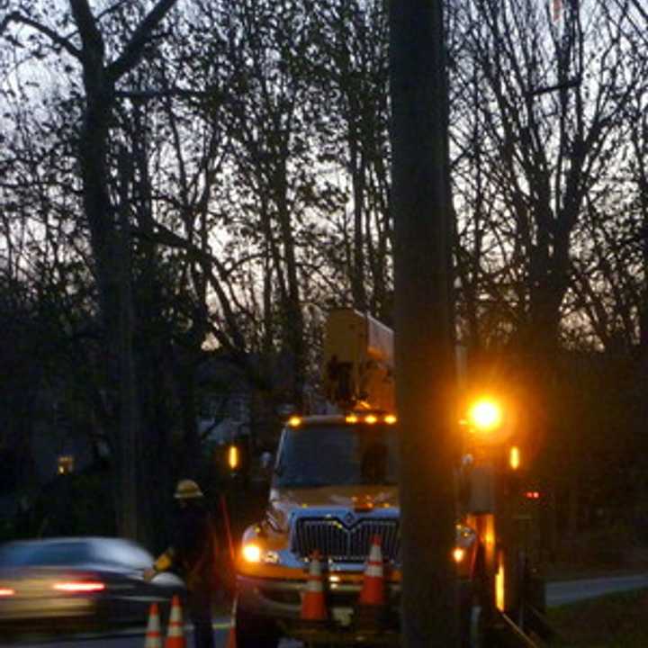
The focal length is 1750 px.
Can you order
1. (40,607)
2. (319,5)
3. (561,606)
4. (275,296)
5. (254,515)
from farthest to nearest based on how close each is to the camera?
(275,296)
(319,5)
(561,606)
(254,515)
(40,607)

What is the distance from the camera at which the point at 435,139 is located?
28.9ft

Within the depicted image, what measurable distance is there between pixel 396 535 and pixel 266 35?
18.6 meters

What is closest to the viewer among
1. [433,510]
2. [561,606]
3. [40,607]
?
[433,510]

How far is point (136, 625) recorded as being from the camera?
18562 millimetres

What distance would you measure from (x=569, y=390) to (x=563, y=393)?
0.18 metres

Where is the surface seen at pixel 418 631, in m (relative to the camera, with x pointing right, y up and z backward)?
(0.45, -1.47, -8.35)

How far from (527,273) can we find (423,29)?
2277cm

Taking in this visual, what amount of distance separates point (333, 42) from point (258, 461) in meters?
15.1

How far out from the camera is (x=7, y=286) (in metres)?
51.6

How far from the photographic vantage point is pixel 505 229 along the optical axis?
107 ft

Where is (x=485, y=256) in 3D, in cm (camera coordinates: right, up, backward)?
(308, 129, -3331)

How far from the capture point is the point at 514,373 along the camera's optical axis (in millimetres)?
34219

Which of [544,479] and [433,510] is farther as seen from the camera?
[544,479]

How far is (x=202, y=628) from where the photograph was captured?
16.6 m

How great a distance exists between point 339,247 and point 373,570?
20.8 m

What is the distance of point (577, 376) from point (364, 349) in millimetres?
24408

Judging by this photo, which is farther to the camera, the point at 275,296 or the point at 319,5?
the point at 275,296

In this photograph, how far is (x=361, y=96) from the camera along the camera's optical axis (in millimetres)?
32438

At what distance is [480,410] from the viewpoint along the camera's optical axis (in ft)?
63.6

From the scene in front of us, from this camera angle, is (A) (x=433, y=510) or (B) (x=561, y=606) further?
(B) (x=561, y=606)

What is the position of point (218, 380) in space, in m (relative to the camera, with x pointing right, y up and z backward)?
(-3.02, -1.61, -49.94)

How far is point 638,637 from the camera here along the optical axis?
19.2 metres
